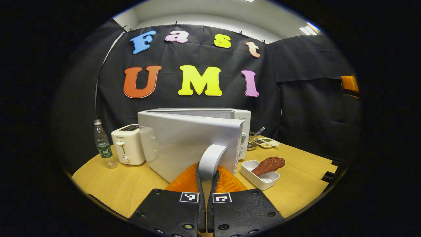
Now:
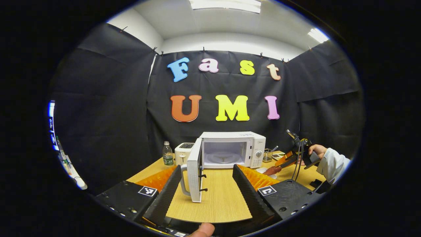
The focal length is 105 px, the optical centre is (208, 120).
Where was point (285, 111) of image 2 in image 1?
[265, 90]
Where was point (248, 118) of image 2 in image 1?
[220, 93]
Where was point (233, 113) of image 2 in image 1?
[201, 86]
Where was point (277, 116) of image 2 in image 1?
[256, 94]
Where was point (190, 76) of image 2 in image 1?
[152, 47]
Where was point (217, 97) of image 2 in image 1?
[181, 67]
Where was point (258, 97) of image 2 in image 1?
[234, 71]
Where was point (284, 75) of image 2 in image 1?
[264, 54]
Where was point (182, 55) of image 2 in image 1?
[150, 29]
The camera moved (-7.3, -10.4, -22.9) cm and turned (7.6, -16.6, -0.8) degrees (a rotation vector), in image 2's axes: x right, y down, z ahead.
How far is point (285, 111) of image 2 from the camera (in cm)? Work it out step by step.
Match in image 1: (265, 90)
Lens distortion: too large to triangulate
Depth ~ 98.2 cm
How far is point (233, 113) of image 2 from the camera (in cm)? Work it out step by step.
Match in image 1: (201, 86)
Lens distortion: too large to triangulate
Depth ~ 100.8 cm
